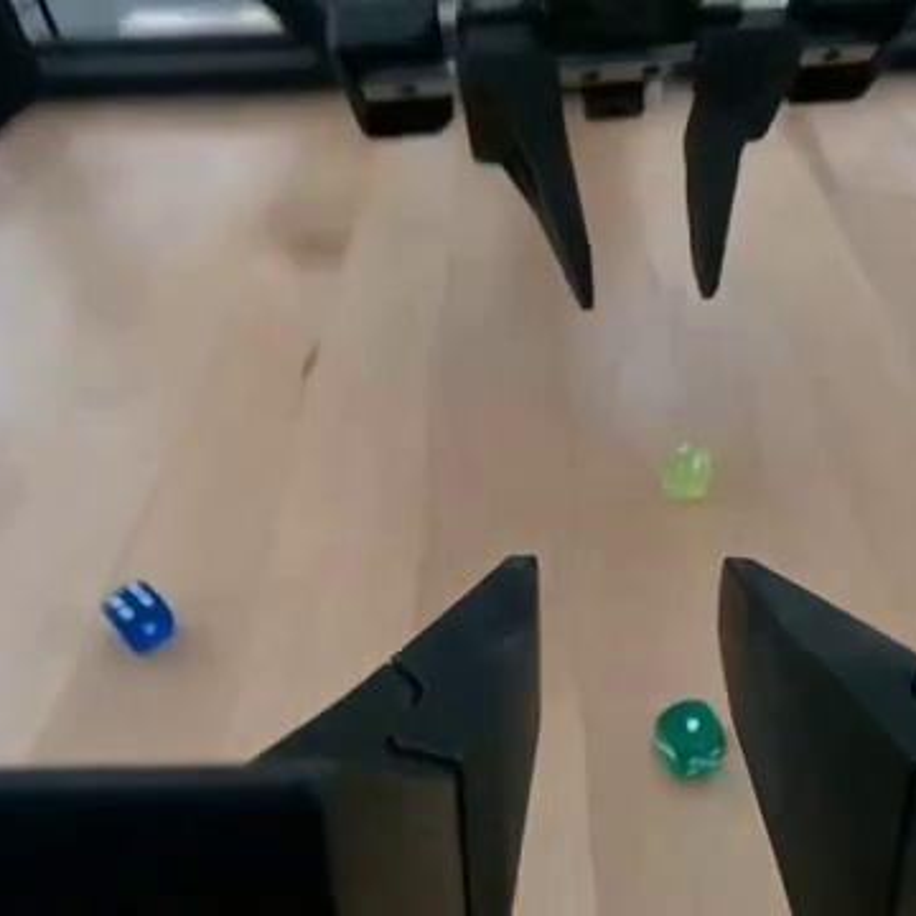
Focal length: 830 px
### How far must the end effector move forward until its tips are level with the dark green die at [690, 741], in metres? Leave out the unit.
0.069

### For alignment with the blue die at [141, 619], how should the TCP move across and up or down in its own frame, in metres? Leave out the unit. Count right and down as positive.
-0.128, 0.068

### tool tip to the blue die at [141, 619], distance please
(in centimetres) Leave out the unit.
17.7

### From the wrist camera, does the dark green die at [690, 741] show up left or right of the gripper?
right

